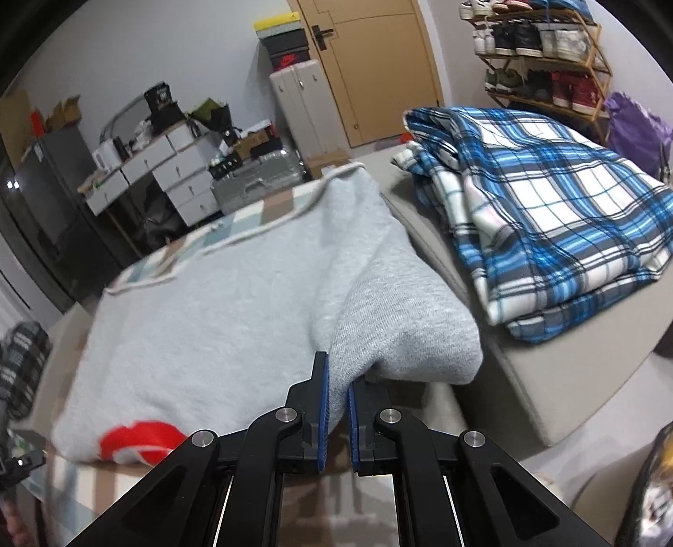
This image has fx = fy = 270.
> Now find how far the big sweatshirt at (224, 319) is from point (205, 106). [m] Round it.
1.6 m
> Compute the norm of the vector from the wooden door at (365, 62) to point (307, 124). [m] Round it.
0.7 m
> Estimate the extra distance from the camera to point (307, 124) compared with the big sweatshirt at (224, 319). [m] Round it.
1.1 m
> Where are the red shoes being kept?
on the shoe rack
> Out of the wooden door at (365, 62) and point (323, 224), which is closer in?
point (323, 224)
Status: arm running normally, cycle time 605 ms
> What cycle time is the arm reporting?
The arm is reporting a cycle time of 605 ms.
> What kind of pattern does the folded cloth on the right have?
It has a plaid pattern in blue, white and black.
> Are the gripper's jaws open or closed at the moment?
The gripper is nearly closed, with just a narrow gap between its jaws.
